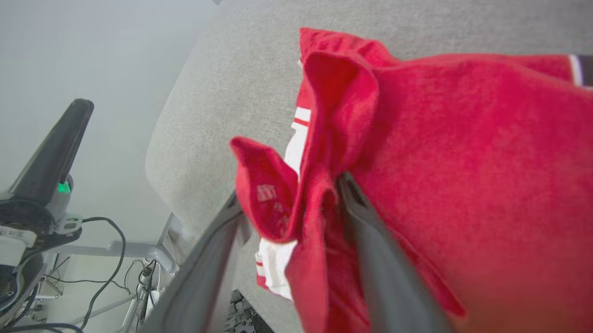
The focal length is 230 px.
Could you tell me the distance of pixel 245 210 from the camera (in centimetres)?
8.7

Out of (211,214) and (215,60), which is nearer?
(211,214)

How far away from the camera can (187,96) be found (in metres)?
0.372

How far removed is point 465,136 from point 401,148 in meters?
0.030

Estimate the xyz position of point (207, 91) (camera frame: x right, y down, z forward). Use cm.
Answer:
(-12.6, -10.6, 32.8)

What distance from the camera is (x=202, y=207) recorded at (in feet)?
0.847

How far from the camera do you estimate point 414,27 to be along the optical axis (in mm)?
152

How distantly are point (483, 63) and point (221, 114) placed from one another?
255mm

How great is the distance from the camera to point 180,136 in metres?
0.340

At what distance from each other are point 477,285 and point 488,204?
37mm

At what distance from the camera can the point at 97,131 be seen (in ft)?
1.973

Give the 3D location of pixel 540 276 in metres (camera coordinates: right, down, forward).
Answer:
(0.101, 0.046, 0.086)

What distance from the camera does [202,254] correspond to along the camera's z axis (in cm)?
6.7

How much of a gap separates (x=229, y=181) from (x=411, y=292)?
0.204m

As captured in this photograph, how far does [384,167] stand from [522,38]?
9.7 cm

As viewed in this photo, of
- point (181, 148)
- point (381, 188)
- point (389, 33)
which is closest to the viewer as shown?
point (381, 188)

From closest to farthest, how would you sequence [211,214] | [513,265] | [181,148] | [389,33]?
[513,265] < [389,33] < [211,214] < [181,148]

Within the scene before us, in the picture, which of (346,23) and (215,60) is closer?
(346,23)

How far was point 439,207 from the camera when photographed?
112mm

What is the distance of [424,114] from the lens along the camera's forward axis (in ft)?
0.386

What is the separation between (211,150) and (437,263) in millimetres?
246

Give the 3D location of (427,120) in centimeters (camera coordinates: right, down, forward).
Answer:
(7.0, -2.3, 11.7)

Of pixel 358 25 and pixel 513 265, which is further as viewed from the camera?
pixel 358 25
